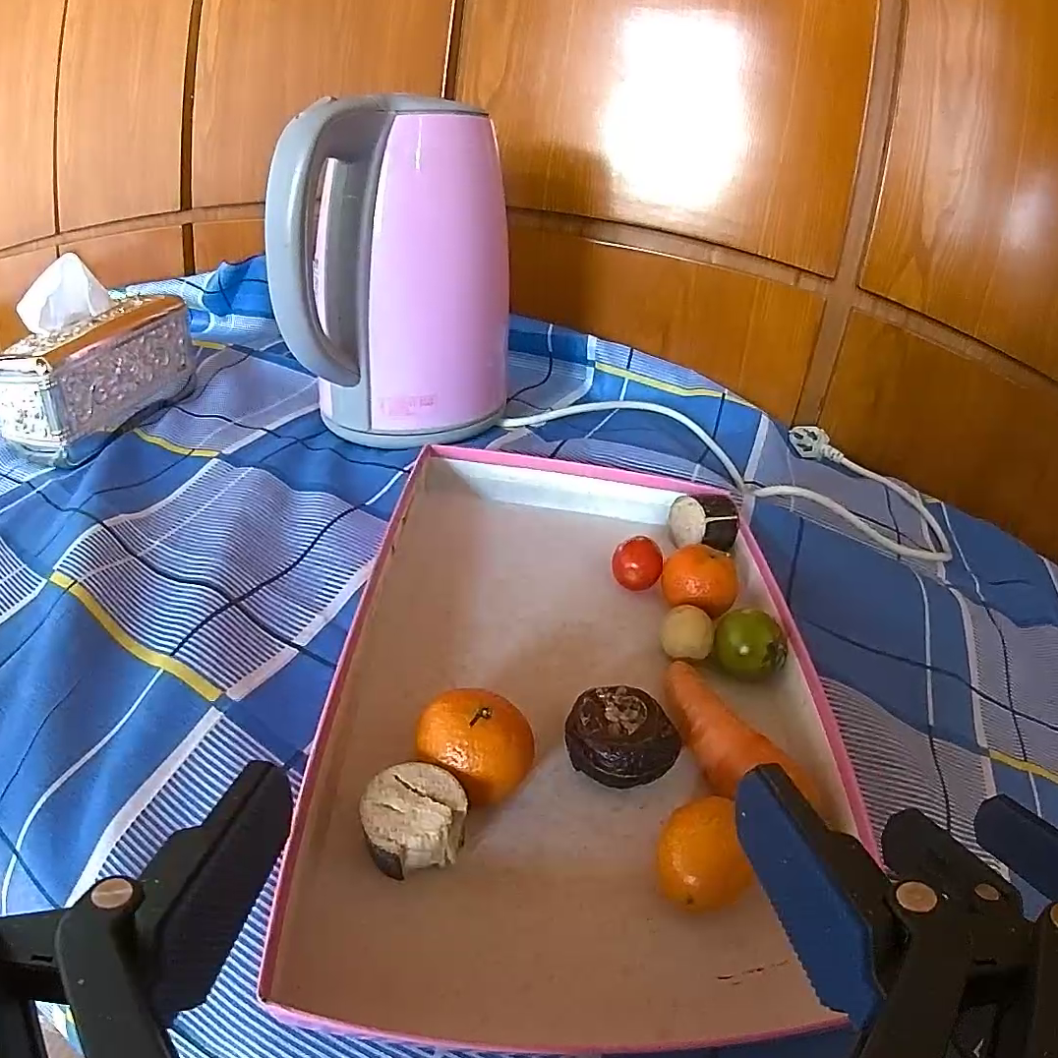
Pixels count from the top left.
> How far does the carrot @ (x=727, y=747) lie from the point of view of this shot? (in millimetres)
Around 204 mm.
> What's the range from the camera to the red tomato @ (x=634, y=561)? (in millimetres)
294 mm from the camera.
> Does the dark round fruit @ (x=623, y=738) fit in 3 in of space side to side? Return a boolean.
true
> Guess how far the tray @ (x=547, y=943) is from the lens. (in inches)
6.4 in.
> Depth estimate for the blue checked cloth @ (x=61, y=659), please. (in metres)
0.218 m or so.
